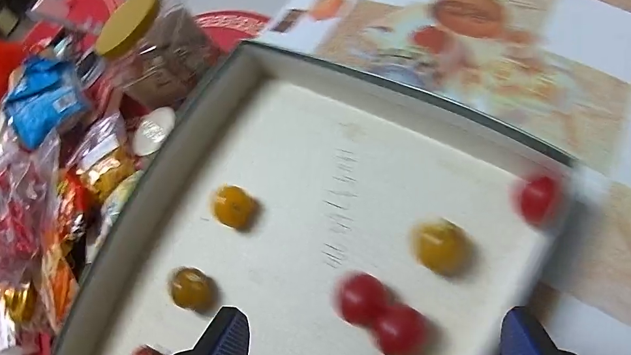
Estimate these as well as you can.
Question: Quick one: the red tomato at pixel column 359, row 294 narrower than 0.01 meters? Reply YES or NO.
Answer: NO.

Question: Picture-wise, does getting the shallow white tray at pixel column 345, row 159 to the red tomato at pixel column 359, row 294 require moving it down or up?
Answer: down

